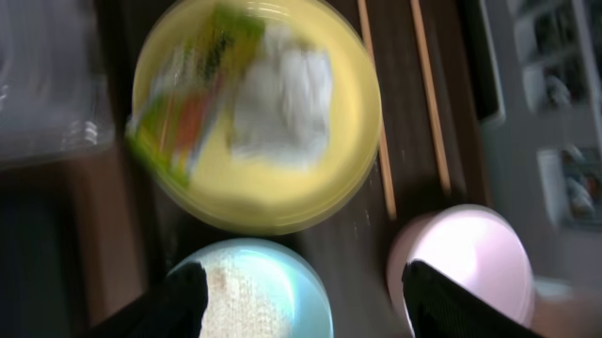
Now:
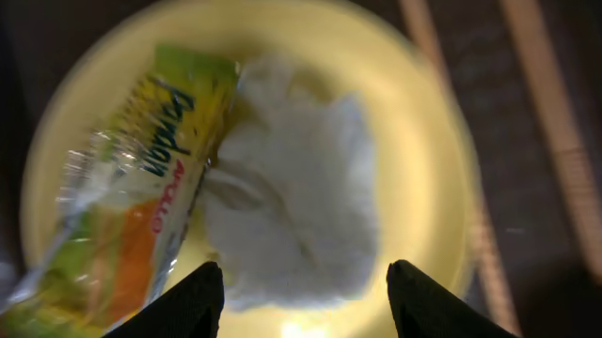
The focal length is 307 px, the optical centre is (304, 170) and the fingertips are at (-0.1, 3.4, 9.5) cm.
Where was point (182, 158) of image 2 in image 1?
[223, 72]
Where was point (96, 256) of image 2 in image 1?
[168, 121]
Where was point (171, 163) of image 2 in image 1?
[215, 74]
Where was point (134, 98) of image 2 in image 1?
[201, 34]
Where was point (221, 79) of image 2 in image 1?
[251, 32]
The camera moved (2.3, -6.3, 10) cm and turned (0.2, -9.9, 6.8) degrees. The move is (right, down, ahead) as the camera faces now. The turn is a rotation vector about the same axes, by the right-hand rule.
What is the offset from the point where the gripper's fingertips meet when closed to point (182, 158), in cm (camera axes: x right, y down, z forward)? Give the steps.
Same point in image 1: (223, 72)
Lens distortion: small
With the camera's turn undone = (223, 72) rotated by (-0.2, 9.9, -6.8) degrees = (267, 83)
Parallax in x = 267 − 182 = 85 px
Pixels from centre = 267 − 304 = -37 px
Depth = (focal length × move right − pixels from centre × move ahead) ÷ parallax = (307 × 2.3 − (-37) × 10) ÷ 85 = (706.1 − (-370)) ÷ 85 = 1076.1 ÷ 85 = 12.7 cm
Right of the camera = (x − centre x) × depth ÷ focal length = (182 − 304) × 12.7 ÷ 307 = -5.0 cm
Down from the camera = (y − centre y) × depth ÷ focal length = (158 − 170) × 12.7 ÷ 307 = -0.5 cm
Offset = (right, down, depth) − fingertips = (-5.0, -0.5, 12.7) − (-0.1, 3.4, 9.5) = (-4.9, -3.9, 3.2) cm
Would the fingertips close on that exact spot? no
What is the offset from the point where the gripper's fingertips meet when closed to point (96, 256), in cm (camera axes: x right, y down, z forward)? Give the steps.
Same point in image 1: (168, 121)
Lens distortion: small
With the camera's turn undone = (168, 121) rotated by (-0.2, 9.9, -6.8) degrees = (223, 137)
Parallax in x = 223 − 96 = 127 px
Pixels from centre = 223 − 304 = -81 px
Depth = (focal length × move right − pixels from centre × move ahead) ÷ parallax = (307 × 2.3 − (-81) × 10) ÷ 127 = (706.1 − (-810)) ÷ 127 = 1516.1 ÷ 127 = 11.9 cm
Right of the camera = (x − centre x) × depth ÷ focal length = (96 − 304) × 11.9 ÷ 307 = -8.1 cm
Down from the camera = (y − centre y) × depth ÷ focal length = (256 − 170) × 11.9 ÷ 307 = 3.3 cm
Offset = (right, down, depth) − fingertips = (-8.1, 3.3, 11.9) − (-0.1, 3.4, 9.5) = (-8.0, -0.1, 2.4) cm
Would the fingertips close on that exact spot? no
